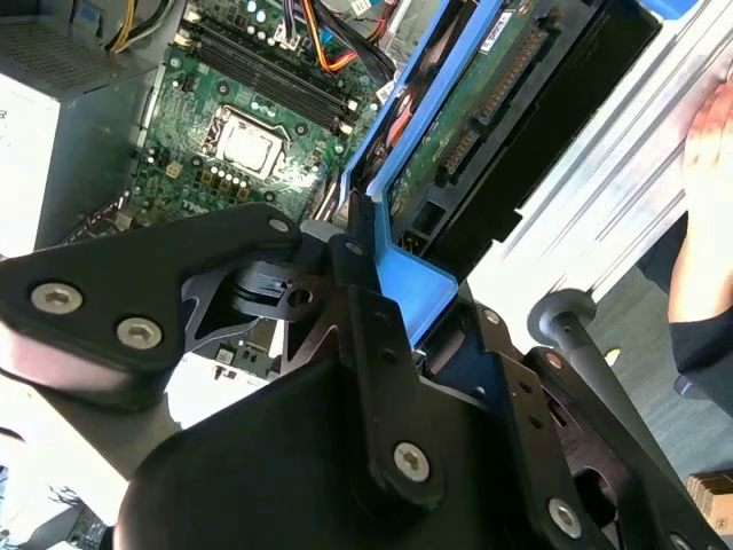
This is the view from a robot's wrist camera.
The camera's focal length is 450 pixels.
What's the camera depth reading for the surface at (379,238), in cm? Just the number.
13.2

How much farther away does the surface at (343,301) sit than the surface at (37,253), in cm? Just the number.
2.3

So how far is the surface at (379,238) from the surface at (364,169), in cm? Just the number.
8.6

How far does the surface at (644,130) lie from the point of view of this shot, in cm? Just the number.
43.0

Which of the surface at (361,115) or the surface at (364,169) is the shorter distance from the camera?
surface at (364,169)

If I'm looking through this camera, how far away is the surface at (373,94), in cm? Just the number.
39.4

